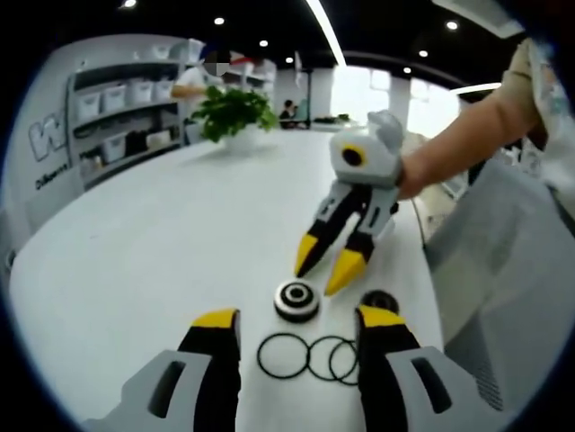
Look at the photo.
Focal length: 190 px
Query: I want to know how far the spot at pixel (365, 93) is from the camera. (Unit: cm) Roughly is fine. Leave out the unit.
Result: 388
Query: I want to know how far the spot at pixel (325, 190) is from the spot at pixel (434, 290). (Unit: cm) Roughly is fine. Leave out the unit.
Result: 30
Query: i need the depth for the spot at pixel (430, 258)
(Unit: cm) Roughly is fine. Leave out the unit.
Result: 24
